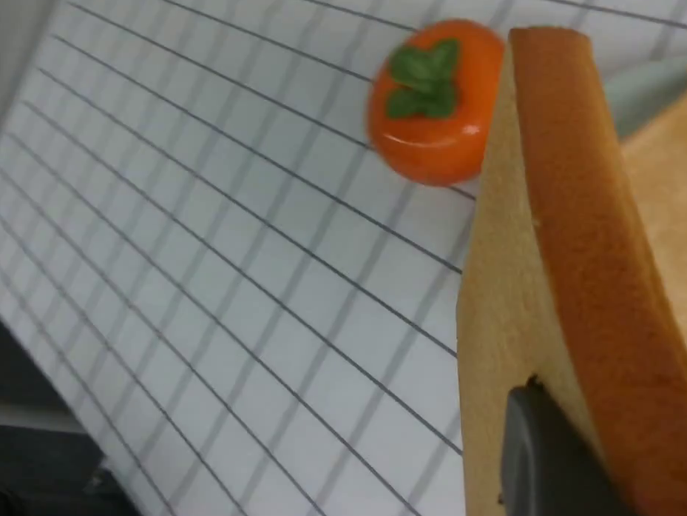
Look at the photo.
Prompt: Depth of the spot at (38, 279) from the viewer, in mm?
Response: about 651 mm

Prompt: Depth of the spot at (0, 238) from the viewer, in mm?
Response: about 725 mm

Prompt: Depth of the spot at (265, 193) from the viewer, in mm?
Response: about 500 mm

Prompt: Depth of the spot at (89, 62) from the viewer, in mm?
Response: about 716 mm

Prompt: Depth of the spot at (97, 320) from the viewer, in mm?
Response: about 576 mm

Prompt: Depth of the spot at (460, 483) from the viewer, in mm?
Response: about 348 mm

